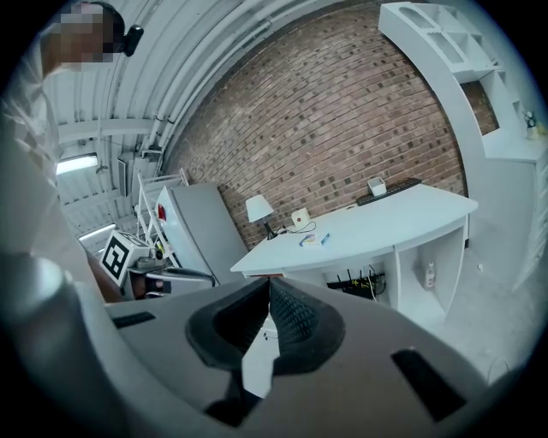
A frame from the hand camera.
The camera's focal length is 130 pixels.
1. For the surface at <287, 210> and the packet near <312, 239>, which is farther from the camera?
surface at <287, 210>
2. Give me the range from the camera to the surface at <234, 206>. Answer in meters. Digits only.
1.429
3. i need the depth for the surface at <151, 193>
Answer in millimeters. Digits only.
1233
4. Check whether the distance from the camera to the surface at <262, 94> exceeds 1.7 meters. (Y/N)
N
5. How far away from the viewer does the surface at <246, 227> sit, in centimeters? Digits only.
143.4
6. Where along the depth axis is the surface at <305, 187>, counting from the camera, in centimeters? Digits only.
101.8
